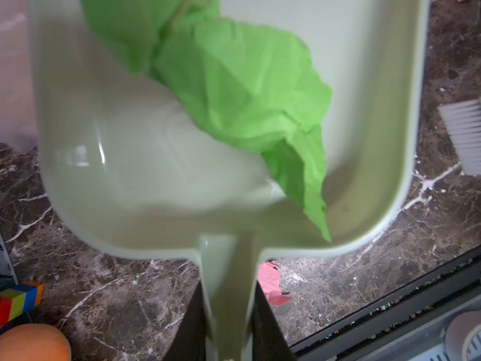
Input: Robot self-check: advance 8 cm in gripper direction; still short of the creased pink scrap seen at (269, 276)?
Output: yep
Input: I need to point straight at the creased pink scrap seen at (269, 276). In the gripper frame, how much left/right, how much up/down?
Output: 6.9 cm to the right and 19.7 cm down
